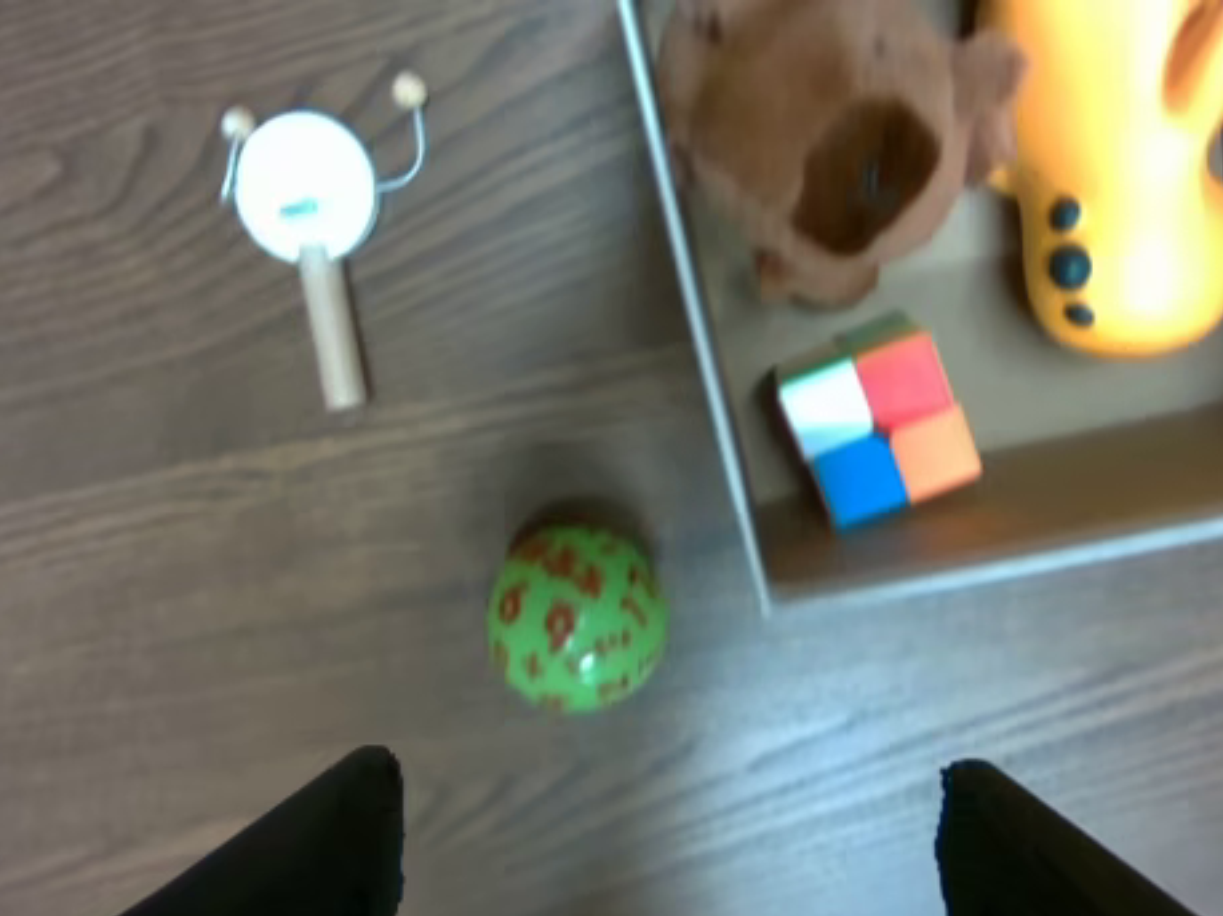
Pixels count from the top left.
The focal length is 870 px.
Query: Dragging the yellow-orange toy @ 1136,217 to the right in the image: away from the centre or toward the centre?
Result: away from the centre
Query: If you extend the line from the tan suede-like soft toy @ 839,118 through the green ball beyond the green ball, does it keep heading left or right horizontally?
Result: left
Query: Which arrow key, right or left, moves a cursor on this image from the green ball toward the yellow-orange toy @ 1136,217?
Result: right
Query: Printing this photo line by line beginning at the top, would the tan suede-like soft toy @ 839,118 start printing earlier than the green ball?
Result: yes
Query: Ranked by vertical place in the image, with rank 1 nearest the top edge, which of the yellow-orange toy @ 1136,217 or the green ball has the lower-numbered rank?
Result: the yellow-orange toy
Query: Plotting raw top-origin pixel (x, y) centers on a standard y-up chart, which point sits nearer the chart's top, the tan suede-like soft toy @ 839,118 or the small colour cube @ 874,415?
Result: the small colour cube
